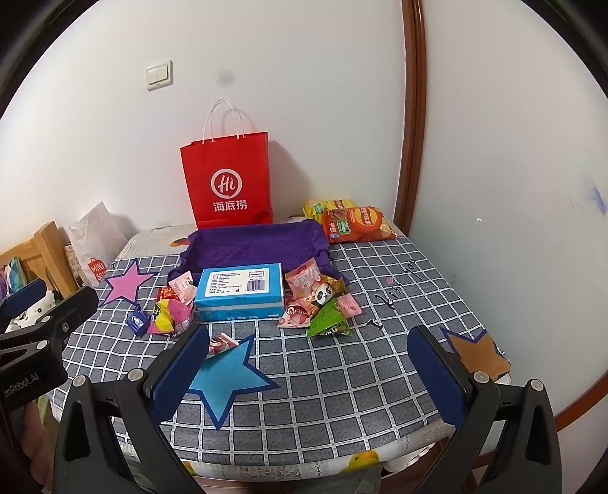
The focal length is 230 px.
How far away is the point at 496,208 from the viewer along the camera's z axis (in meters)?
0.407

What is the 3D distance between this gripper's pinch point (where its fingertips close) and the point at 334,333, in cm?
26.4

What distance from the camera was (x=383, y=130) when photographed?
660 mm

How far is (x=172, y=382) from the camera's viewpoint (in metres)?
0.068

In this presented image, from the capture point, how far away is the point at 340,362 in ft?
1.070

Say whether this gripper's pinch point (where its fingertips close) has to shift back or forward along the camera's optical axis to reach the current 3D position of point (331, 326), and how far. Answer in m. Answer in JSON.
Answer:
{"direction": "forward", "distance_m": 0.210}

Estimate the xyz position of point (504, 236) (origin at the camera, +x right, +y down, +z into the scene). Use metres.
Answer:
(0.447, -0.050, 0.393)

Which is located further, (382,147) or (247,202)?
(382,147)

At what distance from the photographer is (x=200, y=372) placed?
0.988 feet

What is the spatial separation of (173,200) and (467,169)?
2.892ft

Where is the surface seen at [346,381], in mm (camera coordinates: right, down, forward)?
(54, 177, 302)

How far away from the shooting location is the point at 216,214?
2.005 feet

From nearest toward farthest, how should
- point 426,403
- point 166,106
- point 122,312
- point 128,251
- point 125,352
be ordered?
1. point 426,403
2. point 125,352
3. point 122,312
4. point 166,106
5. point 128,251

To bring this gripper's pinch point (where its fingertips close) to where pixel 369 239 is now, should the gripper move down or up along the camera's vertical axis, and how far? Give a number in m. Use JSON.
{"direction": "up", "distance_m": 0.088}

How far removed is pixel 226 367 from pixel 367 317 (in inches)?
10.02

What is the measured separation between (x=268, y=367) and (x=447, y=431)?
0.922 feet

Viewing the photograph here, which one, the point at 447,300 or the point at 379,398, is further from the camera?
the point at 447,300

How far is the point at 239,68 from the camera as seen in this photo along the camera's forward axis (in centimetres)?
47.8

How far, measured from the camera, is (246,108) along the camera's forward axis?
1.827 ft

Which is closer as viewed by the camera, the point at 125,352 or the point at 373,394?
the point at 373,394

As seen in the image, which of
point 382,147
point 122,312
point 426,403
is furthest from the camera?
point 382,147

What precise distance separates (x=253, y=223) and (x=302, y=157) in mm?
256

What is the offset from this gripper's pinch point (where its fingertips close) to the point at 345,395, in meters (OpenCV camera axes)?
(0.051, 0.155, 0.155)

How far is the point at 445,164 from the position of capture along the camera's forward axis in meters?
0.562

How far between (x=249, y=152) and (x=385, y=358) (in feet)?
1.749

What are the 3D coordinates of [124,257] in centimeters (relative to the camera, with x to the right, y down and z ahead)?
(-56.4, -0.5, 55.3)

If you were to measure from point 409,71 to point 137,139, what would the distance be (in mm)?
899
